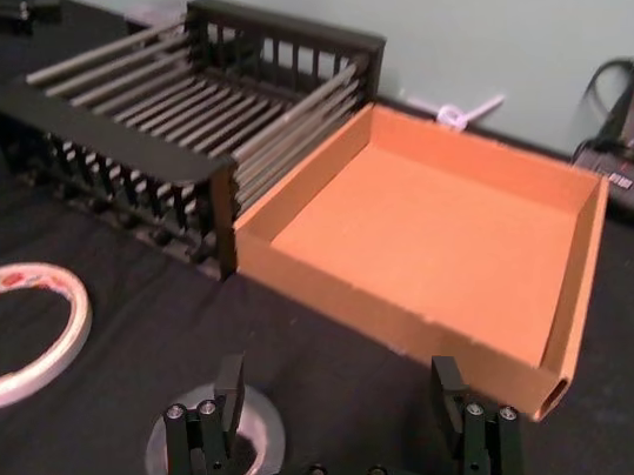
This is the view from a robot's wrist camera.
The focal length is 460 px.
Input: depth from camera for the shallow cardboard tray at [449, 236]
(Unit: cm) Format: JSON
Output: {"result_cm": 34.5}
Input: Need to know how much deeper the point at [127, 104] is than the point at [238, 273]. (Unit: cm) Format: JSON
Output: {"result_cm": 13.4}
Input: Can you tell how far the silver roll at [251, 450] is from the camera, in cm? Format: JSON
Output: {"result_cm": 22.4}
Input: Depth estimate for the point at [184, 373], please. (Unit: cm) Format: JSON
Output: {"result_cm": 25.4}
Input: Check: the point at [489, 226] nearer than 19 cm to camera? Format: JSON
Output: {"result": false}
Input: How far away from the viewer does the point at [254, 387] sit, in cm? Format: JSON
Output: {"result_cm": 24.9}
